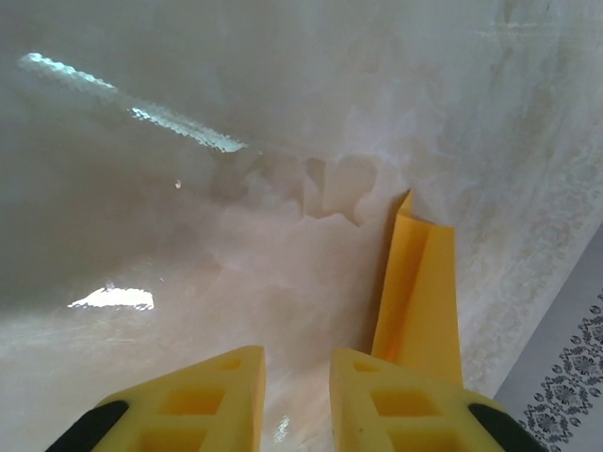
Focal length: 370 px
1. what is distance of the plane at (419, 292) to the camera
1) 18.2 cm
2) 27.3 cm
1
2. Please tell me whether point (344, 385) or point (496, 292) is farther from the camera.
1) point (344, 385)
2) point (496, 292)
2
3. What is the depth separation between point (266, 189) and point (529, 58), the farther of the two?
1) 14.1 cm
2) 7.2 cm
2
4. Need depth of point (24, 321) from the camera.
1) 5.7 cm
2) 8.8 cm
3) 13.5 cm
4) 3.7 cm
2
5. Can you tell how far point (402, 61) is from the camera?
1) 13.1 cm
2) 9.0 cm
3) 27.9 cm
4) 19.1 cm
1
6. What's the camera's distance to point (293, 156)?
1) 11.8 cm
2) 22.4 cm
1
